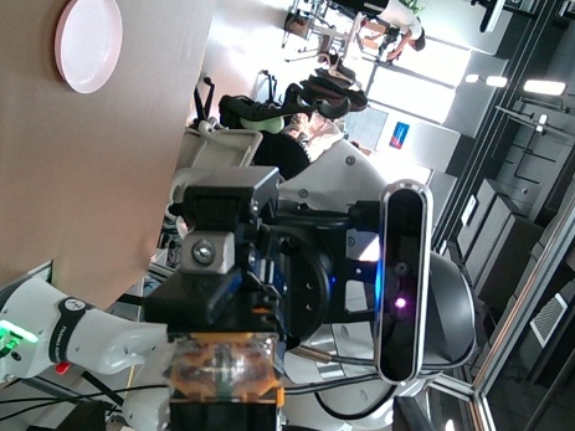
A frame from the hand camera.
<question>Give the 3D distance separating the point at (273,333) and the spot near (222,369).</question>
<answer>around 26 millimeters</answer>
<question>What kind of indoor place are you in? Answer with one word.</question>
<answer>Lab</answer>
<question>How much farther from the camera is the point at (140,189) than the point at (19,231)?</question>
<answer>around 489 millimeters</answer>
<question>What's the camera depth reading for the spot near (222,369)?</question>
<answer>around 194 millimeters</answer>
<question>The point at (273,333) — depth?</question>
<answer>around 203 millimeters</answer>
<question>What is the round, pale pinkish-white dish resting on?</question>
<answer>The brown tabletop</answer>
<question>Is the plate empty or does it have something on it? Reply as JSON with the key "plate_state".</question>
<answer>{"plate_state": "empty"}</answer>
